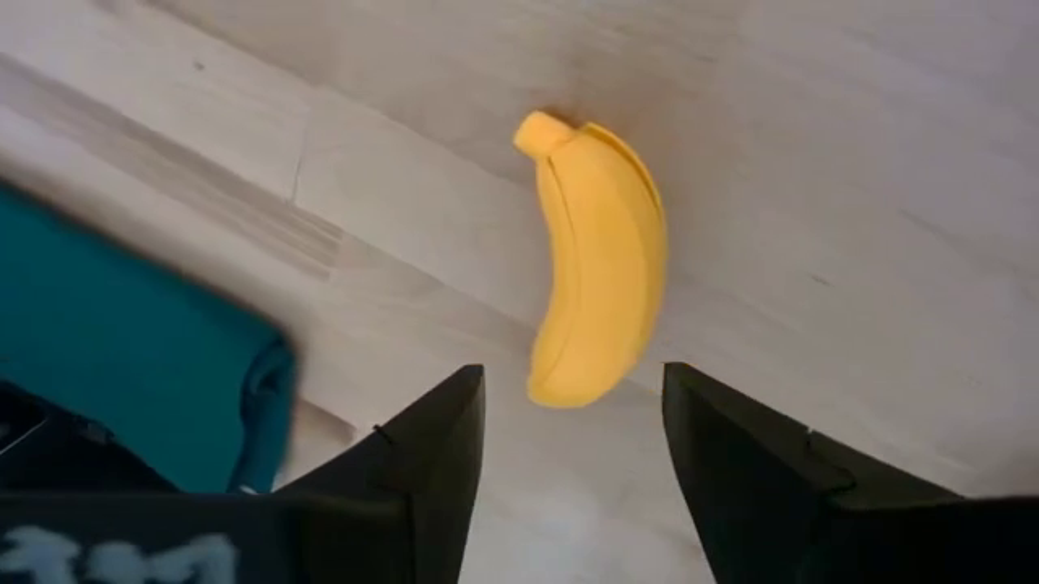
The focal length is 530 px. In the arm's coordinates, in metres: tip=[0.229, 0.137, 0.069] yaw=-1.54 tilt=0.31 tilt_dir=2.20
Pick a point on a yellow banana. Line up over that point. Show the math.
Yellow banana: pixel (593, 258)
Spot straight below the gripper: (602, 273)
Error right in the image ≈ -0.004 m
Error up in the image ≈ 0.005 m
Image right, in the arm's axes = (cos(yaw), sin(yaw)) = (cos(-1.54), sin(-1.54)) = (0.031, -1.000)
Image up, in the arm's axes = (-sin(yaw), cos(yaw)) = (1.000, 0.031)
Move = error right × image right + error up × image up = -0.004 × (0.031, -1.000) + 0.005 × (1.000, 0.031) = (0.005, 0.004) m
Target = tip + move = (0.229, 0.137) + (0.005, 0.004) = (0.234, 0.141) m
Distance to move = √(0.005² + 0.004²) = 0.006 m
Lined up to begin with (within 0.02 m)? 0.006 < 0.02, so yes
